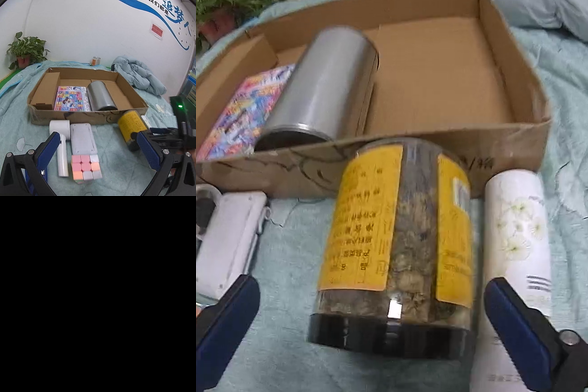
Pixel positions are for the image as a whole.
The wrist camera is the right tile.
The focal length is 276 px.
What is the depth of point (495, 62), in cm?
27.0
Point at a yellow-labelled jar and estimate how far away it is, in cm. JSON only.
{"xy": [395, 240], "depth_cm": 11.2}
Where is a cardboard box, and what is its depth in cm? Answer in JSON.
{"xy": [525, 130], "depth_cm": 12.7}
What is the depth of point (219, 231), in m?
0.21
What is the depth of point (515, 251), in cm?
12.5
